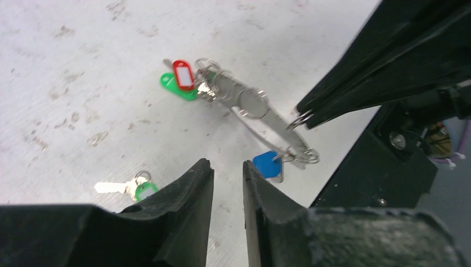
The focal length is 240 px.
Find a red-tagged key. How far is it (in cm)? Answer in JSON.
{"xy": [182, 69], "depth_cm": 30.4}
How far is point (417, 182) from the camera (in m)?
0.370
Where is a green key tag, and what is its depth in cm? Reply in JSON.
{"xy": [167, 78], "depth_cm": 29.4}
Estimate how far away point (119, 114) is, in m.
0.265
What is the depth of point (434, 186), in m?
0.381
